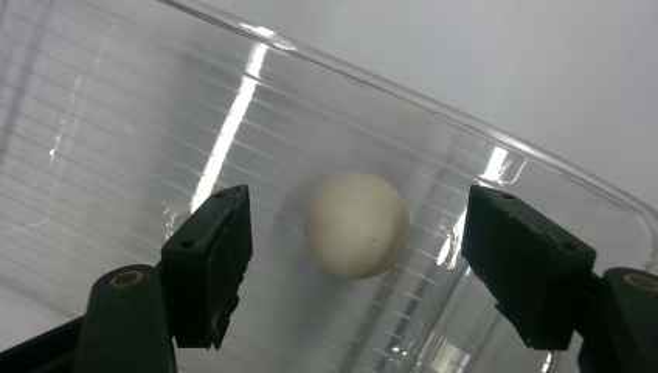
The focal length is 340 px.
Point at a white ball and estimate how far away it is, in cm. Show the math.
Location: (357, 215)
Opposite edges: (357, 173), (357, 277)
Span in pixels = 277 − 173 = 104 px
Physical span ≈ 4.6 cm
Distance = focal length × physical span ÷ span in pixels = 340 × 4.6 ÷ 104 = 15.0 cm
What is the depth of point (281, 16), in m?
0.154
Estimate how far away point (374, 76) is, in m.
0.154
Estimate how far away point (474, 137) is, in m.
0.153
